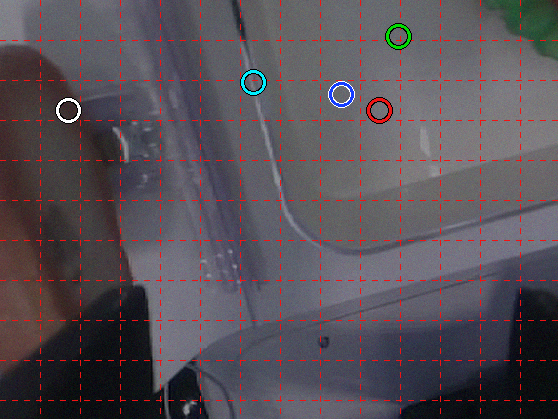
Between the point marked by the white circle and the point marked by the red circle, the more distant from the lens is the point marked by the red circle.
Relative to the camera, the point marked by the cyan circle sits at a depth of 23.6 cm.
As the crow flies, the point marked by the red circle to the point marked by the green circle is 2.7 cm.
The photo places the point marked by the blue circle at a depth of 25.0 cm.
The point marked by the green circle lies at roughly 24.2 cm from the camera.
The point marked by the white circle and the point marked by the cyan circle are 6.0 cm apart.
